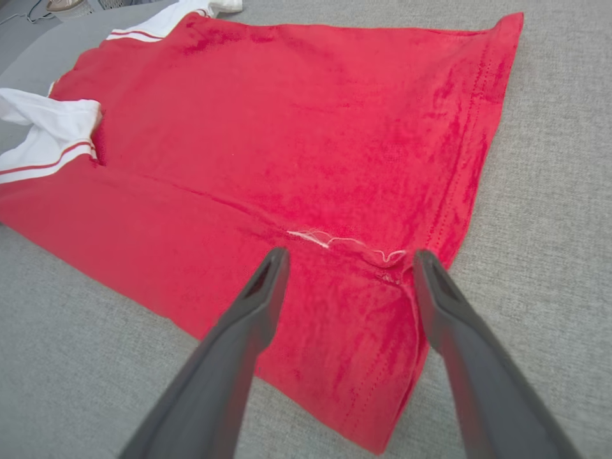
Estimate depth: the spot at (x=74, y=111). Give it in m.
It's 0.292 metres away.

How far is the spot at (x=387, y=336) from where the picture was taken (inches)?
The spot at (x=387, y=336) sits about 5.7 inches away.

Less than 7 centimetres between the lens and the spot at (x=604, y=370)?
No

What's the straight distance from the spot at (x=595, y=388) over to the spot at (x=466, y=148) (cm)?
~12.3 centimetres

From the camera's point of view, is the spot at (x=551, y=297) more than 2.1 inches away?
Yes

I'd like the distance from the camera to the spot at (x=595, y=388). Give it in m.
About 0.113 metres from the camera.

